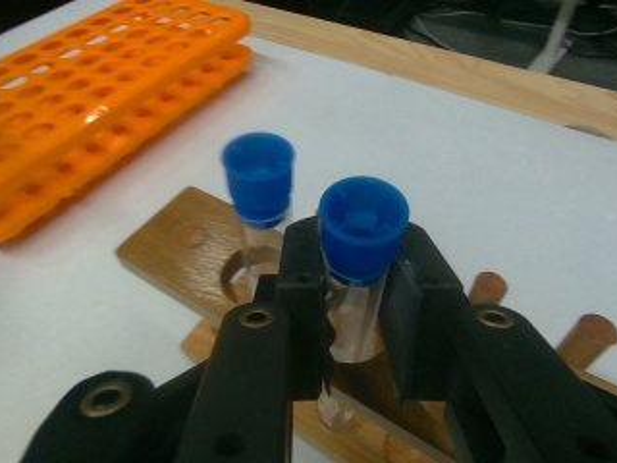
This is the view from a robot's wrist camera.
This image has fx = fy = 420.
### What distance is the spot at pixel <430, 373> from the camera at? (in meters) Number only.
0.078

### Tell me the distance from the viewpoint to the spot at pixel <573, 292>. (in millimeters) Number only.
205

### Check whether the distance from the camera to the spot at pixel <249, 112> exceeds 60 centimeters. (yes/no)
No

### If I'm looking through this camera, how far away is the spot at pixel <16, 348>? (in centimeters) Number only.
20.7

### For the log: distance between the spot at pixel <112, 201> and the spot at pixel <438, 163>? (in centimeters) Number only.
21.2

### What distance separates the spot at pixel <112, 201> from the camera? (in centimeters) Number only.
27.0

